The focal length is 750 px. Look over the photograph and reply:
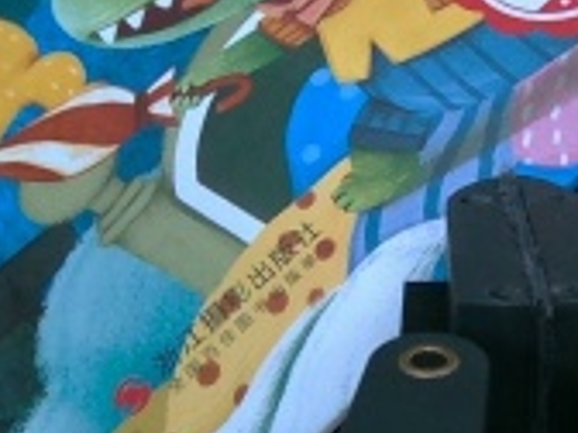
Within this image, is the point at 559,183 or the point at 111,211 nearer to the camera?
the point at 559,183

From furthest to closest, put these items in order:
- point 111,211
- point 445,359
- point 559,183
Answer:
point 111,211 → point 559,183 → point 445,359

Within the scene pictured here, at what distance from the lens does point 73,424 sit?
0.103 meters

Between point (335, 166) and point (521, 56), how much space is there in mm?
31

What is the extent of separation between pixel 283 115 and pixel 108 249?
0.032m

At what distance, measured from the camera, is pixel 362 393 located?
0.064 m

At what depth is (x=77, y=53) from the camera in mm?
146

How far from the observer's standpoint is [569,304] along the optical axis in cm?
6.8

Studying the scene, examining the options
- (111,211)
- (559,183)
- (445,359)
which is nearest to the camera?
(445,359)

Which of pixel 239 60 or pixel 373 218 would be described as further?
pixel 239 60

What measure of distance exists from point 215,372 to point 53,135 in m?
0.057

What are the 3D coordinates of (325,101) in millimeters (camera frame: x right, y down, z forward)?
(6, -18, 115)

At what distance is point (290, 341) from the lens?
0.315 ft

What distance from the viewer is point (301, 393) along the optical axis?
0.302ft

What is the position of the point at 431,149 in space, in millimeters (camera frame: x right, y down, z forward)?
(20, -9, 101)

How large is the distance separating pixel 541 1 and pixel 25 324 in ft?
0.287

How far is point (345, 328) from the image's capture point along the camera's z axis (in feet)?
0.307

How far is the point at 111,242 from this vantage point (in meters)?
0.114

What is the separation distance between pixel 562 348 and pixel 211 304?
0.161ft

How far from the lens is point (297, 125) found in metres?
0.114

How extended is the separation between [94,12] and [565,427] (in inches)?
4.69

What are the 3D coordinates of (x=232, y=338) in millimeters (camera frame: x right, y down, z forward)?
(-7, 16, 100)
